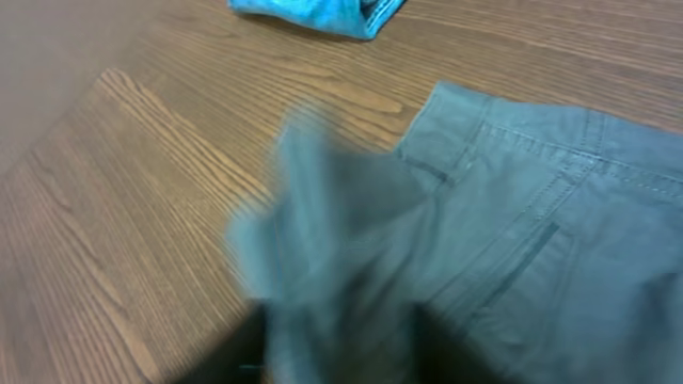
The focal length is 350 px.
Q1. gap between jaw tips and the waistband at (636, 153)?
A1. 196 millimeters.

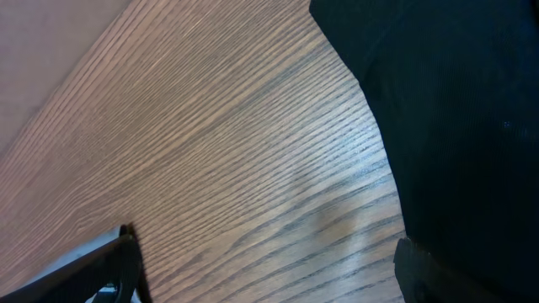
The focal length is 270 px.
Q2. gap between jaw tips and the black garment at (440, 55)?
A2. 128 millimeters.

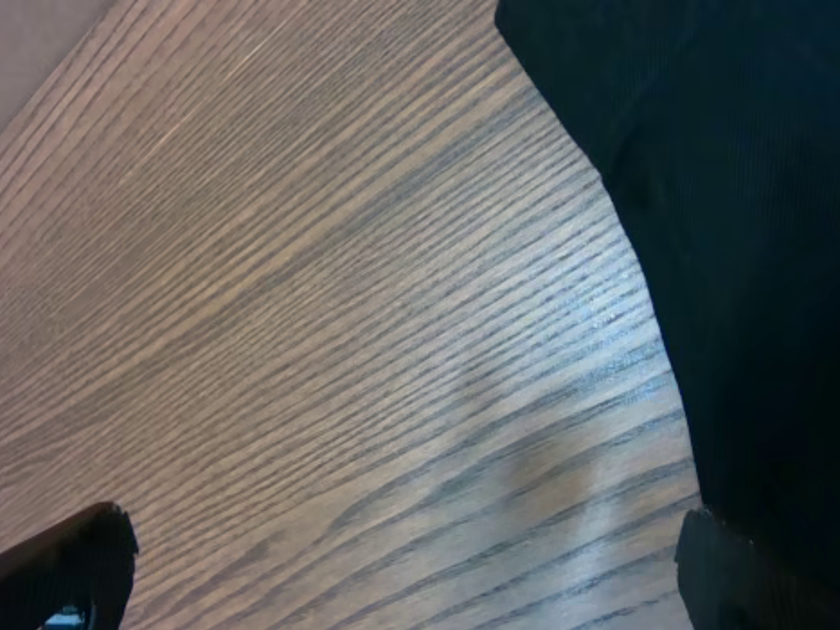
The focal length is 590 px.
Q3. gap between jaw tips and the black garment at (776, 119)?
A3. 138 millimeters.

